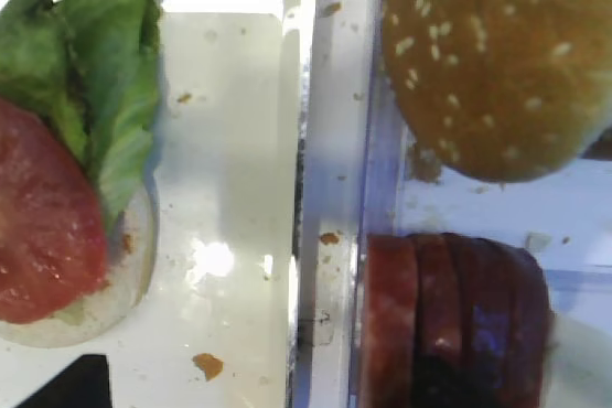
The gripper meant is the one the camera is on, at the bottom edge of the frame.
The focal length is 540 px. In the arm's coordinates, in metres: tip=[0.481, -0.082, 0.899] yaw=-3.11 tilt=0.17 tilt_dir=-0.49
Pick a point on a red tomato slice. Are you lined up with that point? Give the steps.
Red tomato slice: pixel (6, 217)
Where the gripper would land: (286, 296)
Gap right in the picture ≈ -0.085 m
Gap up in the picture ≈ 0.027 m
Picture right, in the arm's axes = (cos(yaw), sin(yaw)) = (cos(-3.11), sin(-3.11)) = (-1.000, -0.032)
Picture up, in the arm's axes = (-sin(yaw), cos(yaw)) = (0.032, -1.000)
Move = gap right * picture right + gap up * picture up = -0.085 * (-1.000, -0.032) + 0.027 * (0.032, -1.000) = (0.086, -0.024) m
New position = tip + move = (0.481, -0.082) + (0.086, -0.024) = (0.567, -0.106) m
Distance to move = sqrt(0.086^2 + (-0.024)^2) = 0.089 m
Lined up (within 0.02 m)? 0.089 >= 0.02, so no
